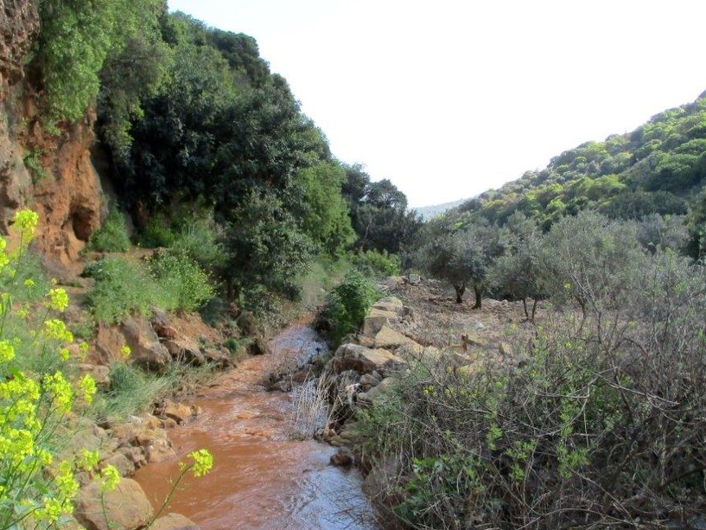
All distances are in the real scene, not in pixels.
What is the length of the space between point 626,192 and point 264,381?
2216 cm

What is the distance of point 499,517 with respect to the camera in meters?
4.09

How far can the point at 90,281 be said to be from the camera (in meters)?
11.4

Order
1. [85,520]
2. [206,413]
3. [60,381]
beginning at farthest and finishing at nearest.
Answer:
[206,413] > [85,520] > [60,381]

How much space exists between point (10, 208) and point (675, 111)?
133 feet

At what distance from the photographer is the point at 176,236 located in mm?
16216

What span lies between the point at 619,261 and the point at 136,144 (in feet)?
38.5

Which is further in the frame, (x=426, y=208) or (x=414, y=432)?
(x=426, y=208)

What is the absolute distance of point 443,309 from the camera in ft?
56.5

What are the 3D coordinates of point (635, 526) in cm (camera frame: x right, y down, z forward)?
(135, 126, 323)

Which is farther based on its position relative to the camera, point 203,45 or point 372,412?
point 203,45

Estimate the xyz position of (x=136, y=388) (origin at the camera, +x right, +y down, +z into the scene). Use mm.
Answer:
(-2956, 1690, 8900)

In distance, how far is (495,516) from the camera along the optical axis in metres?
3.93

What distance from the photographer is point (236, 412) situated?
32.5 ft

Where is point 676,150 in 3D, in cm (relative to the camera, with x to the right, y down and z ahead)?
(1392, -492, 3003)

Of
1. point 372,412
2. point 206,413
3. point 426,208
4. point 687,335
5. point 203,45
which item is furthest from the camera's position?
point 426,208

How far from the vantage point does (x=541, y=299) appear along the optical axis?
1666cm

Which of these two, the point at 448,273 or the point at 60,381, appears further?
the point at 448,273

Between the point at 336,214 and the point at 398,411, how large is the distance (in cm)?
1698

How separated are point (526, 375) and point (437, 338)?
3.53 metres

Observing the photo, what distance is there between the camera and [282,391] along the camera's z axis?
1121 cm

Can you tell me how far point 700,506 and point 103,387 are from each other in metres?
7.32

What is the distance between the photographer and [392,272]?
26135 mm
